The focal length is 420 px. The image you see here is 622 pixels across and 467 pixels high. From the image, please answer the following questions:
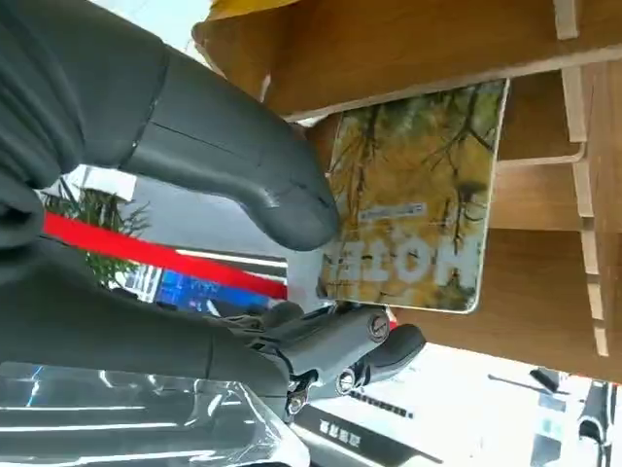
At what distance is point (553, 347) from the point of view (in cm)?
19.0

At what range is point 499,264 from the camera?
0.751ft

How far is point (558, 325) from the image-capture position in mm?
194

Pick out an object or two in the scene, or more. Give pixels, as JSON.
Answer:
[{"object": "card", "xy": [414, 198]}]

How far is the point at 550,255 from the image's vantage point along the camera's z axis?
0.214 m

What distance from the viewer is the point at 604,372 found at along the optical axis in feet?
0.567

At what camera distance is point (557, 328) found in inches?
7.62

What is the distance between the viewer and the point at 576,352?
183 millimetres
